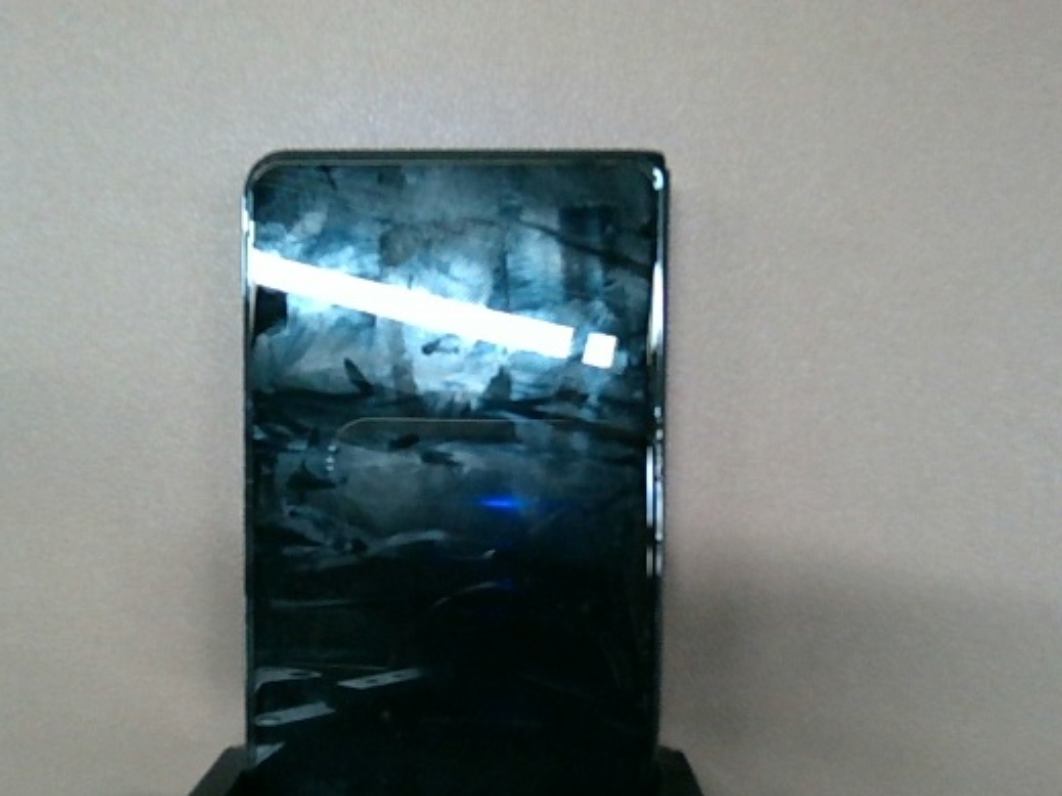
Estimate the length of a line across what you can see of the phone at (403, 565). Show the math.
Physical span ≈ 6.8 cm
Edge pixels: (248, 565), (659, 565)
Apparent span = 659 - 248 = 411 px
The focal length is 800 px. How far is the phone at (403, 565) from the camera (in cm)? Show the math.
Distance from the camera = focal length · physical span / apparent span = 800 · 6.8 / 411 = 13.2 cm
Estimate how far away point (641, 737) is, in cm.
12.9
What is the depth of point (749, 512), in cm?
14.3
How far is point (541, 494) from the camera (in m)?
0.13
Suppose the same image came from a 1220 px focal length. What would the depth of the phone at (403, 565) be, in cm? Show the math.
Distance from the camera = focal length · physical span / apparent span = 1220 · 6.8 / 411 = 20.2 cm
